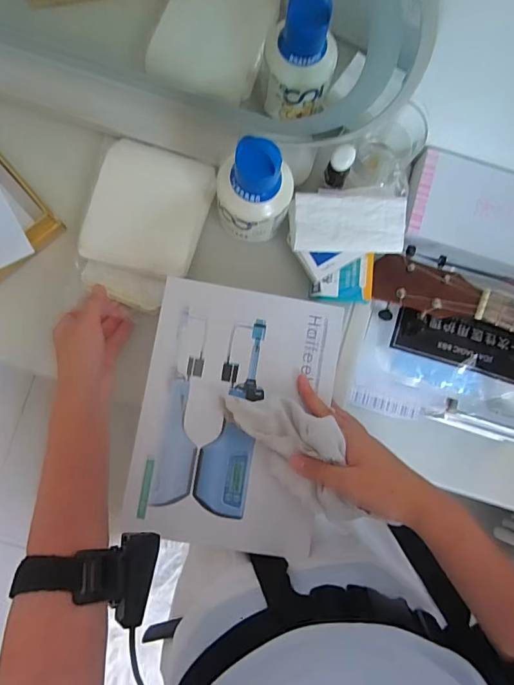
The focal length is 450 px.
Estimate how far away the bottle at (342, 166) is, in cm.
51.3
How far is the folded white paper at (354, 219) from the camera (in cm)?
48.9
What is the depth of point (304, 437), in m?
0.386
